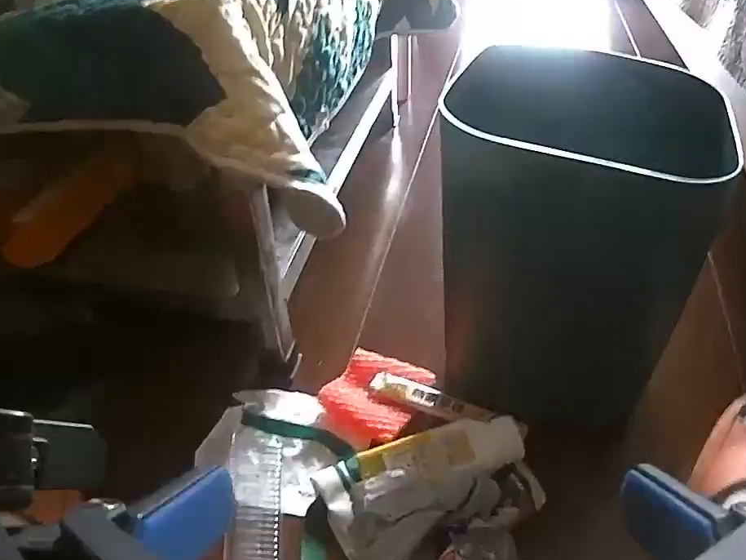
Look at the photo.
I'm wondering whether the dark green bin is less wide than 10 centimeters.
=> no
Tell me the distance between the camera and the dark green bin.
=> 34.7 centimeters
